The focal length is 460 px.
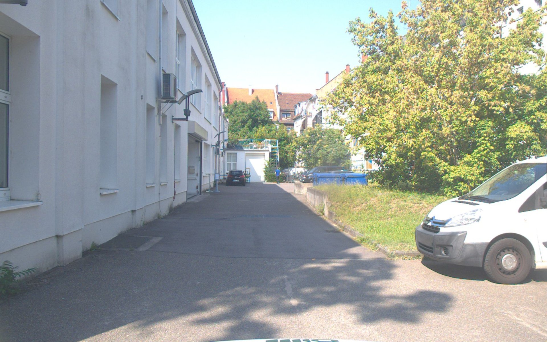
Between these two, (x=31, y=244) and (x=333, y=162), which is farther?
(x=333, y=162)

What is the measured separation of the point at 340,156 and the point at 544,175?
55663 mm

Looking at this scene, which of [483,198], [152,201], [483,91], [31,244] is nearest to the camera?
[31,244]

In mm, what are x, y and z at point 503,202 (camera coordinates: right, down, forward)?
(3307, 480, 6754)

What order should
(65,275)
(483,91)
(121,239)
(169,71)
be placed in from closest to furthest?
(65,275) < (121,239) < (483,91) < (169,71)

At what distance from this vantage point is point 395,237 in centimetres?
994

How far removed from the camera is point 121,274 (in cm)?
680

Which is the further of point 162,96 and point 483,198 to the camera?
point 162,96

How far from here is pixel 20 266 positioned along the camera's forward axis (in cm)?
598

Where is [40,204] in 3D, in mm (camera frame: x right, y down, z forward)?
(-3303, 479, 6408)

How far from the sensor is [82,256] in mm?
7821

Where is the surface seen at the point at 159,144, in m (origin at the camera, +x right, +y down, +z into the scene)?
(-3.81, -0.74, 14.73)

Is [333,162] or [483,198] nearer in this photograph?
[483,198]

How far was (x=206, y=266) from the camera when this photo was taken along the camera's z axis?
7.37 metres

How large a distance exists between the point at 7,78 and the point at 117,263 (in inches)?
122

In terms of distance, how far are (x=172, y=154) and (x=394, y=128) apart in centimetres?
811

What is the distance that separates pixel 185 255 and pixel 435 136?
11541 millimetres

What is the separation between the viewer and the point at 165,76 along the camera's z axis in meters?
14.3

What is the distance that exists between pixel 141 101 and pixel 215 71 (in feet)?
75.8

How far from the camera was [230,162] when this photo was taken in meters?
58.4

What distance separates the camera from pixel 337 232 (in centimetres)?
1246

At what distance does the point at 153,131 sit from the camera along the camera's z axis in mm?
14207

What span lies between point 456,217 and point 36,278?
615 cm
